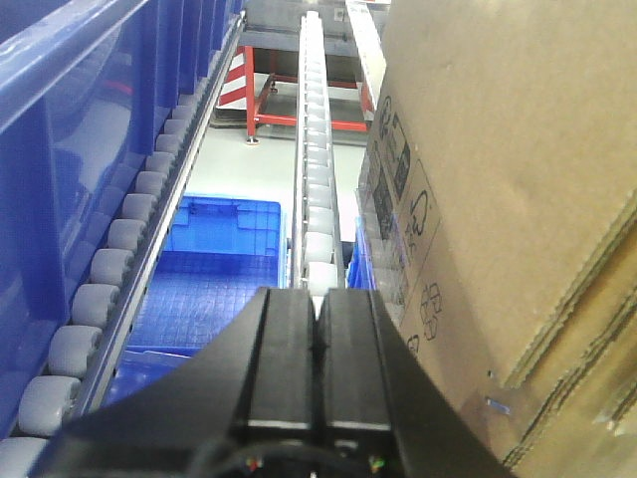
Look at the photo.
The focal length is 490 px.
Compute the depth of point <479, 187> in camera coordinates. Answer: 19.8 centimetres
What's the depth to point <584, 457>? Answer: 16.4 centimetres
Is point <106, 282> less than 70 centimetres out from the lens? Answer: Yes
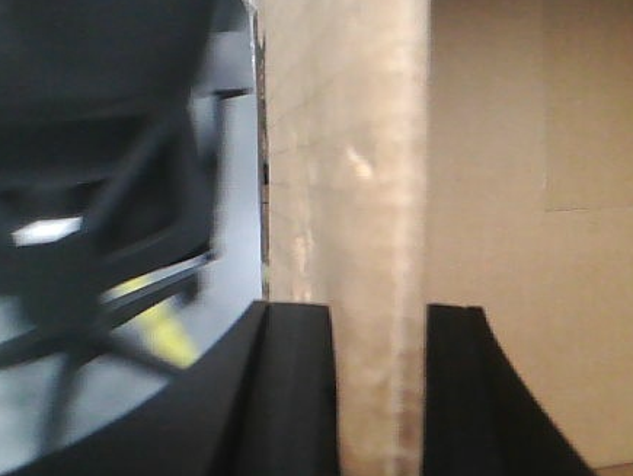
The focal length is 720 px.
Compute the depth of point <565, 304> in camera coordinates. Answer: 35.0 centimetres
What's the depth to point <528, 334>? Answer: 34.7 centimetres
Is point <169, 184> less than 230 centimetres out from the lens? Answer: Yes
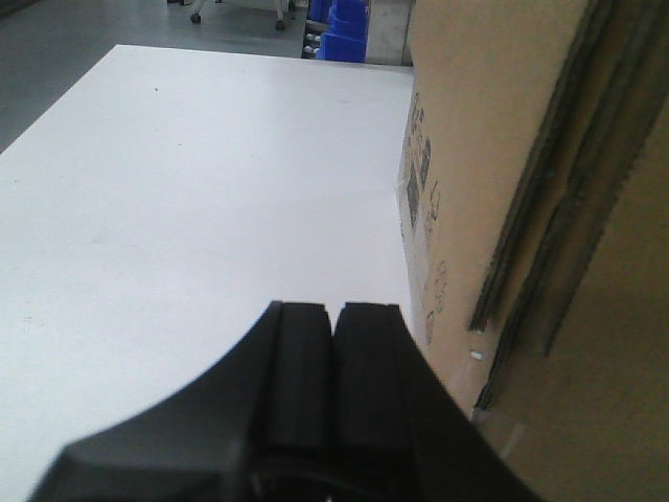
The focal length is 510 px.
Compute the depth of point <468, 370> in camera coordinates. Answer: 16.3 centimetres
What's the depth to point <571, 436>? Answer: 15.2 centimetres
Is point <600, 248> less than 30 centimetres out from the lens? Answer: Yes
